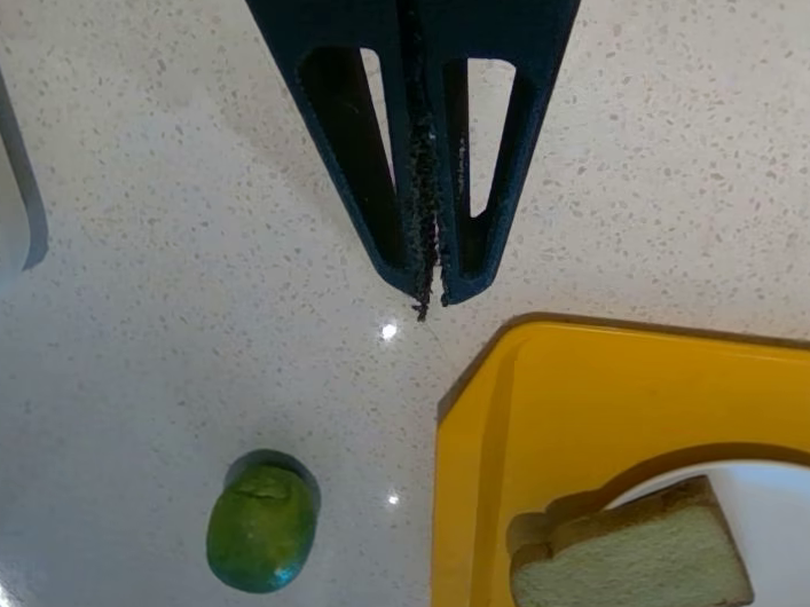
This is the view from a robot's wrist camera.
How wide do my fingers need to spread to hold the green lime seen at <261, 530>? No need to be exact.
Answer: Close to 0.06 m.
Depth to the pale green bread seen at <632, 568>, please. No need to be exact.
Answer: Looks like 0.42 m.
